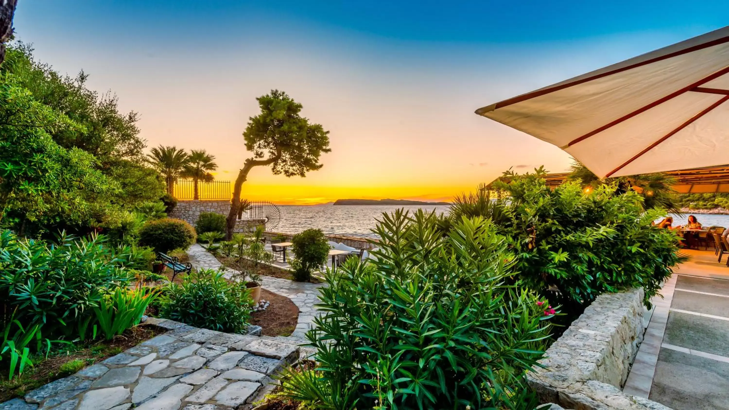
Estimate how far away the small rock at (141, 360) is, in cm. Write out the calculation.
Edges: (128, 365), (156, 353)
True size ~ 26.8 cm
Size in the image = sqrt((156 - 128)**2 + (365 - 353)**2) = 30 px
Focal length ~ 290 px
Distance = focal length * true size / size in the image = 290 * 26.8 / 30 = 259.1 cm
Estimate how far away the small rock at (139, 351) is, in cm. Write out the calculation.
Edges: (123, 351), (152, 349)
True size ~ 27.3 cm
Size in the image = sqrt((152 - 123)**2 + (351 - 349)**2) = 29 px
Distance = focal length * true size / size in the image = 290 * 27.3 / 29 = 273.0 cm
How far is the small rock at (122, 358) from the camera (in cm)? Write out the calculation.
Edges: (103, 361), (137, 358)
True size ~ 31.1 cm
Size in the image = sqrt((137 - 103)**2 + (361 - 358)**2) = 34 px
Distance = focal length * true size / size in the image = 290 * 31.1 / 34 = 265.3 cm
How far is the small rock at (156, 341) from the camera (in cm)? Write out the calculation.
Edges: (142, 345), (173, 337)
True size ~ 32.7 cm
Size in the image = sqrt((173 - 142)**2 + (345 - 337)**2) = 32 px
Distance = focal length * true size / size in the image = 290 * 32.7 / 32 = 296.3 cm
